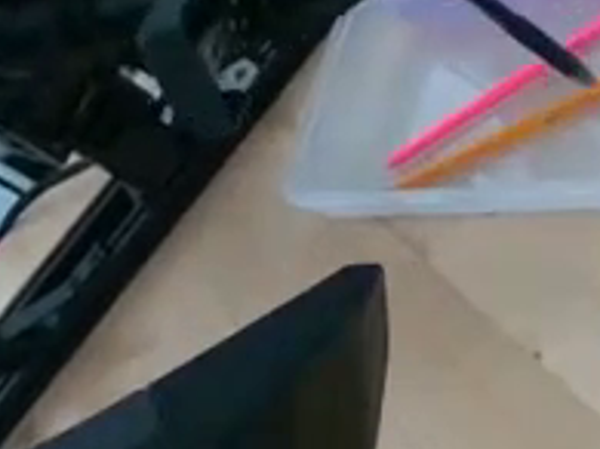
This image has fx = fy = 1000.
Question: camera to point <463, 256> longer than camera to point <121, 121>?
Answer: no

Question: Okay, point <367, 158> versus point <456, 429>: which one's closer to the camera?
Answer: Going with point <456, 429>.

Question: Would you say point <583, 398> lies more than 20 centimeters from where the camera is?
Answer: yes

